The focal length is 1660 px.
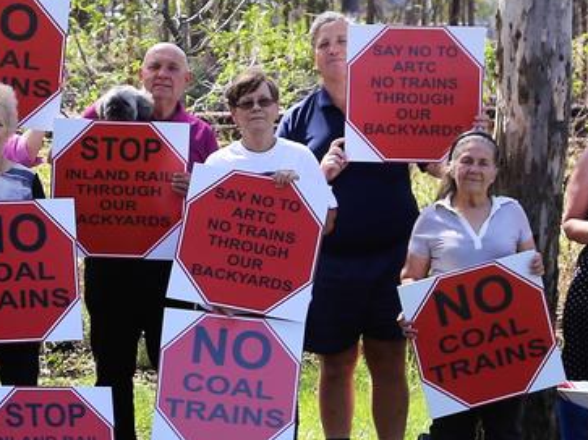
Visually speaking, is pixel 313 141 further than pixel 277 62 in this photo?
No

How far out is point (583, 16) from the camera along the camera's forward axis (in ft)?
120

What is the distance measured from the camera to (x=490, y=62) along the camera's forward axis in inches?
548

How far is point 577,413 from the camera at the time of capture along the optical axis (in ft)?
24.9

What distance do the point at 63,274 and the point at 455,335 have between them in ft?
5.10

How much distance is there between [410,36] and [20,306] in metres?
2.03

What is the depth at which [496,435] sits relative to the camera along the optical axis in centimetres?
665

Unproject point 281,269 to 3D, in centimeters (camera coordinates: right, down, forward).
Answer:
(-5, 20, 663)

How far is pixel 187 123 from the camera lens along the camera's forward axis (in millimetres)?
6923

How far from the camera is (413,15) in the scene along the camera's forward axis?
4797cm

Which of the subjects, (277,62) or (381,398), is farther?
(277,62)

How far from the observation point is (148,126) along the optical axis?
684cm

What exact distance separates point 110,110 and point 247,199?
72 cm

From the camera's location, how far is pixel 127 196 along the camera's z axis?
22.6 feet

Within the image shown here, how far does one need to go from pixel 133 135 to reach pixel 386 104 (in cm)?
107

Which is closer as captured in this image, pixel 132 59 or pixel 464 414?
pixel 464 414

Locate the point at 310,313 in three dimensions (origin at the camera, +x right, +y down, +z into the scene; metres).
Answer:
(0.07, 0.41, 7.31)

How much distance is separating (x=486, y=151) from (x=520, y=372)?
2.89ft

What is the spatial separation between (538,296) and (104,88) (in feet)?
18.0

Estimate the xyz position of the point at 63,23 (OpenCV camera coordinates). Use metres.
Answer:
(-0.97, -0.83, 6.95)

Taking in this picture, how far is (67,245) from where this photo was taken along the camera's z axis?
253 inches
